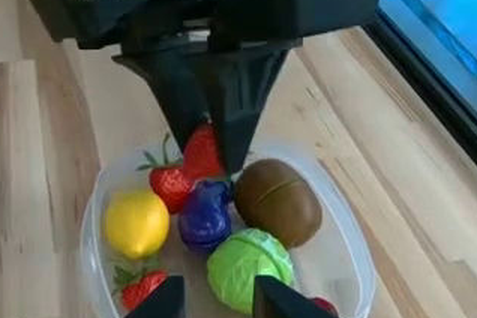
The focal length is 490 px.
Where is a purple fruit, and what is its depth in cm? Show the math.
Location: (203, 218)
Edge pixels: (179, 216), (228, 216)
Size in pixels = 228 − 179 = 49 px
Real size ≈ 3.3 cm
Distance from the camera = focal length × real size / size in pixels = 490 × 3.3 / 49 = 33.0 cm
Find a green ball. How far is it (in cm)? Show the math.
Location: (252, 255)
Edge pixels: (214, 291), (282, 246)
Size in pixels = √((282 − 214)² + (291 − 246)²) = 82 px
Real size ≈ 5.0 cm
Distance from the camera = focal length × real size / size in pixels = 490 × 5.0 / 82 = 29.9 cm
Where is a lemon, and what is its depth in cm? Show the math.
Location: (135, 213)
Edge pixels: (136, 191), (136, 258)
Size in pixels = 258 − 191 = 67 px
Real size ≈ 4.5 cm
Distance from the camera = focal length × real size / size in pixels = 490 × 4.5 / 67 = 32.9 cm
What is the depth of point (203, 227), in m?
0.316
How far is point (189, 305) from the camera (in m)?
0.321
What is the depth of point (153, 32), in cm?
25.9
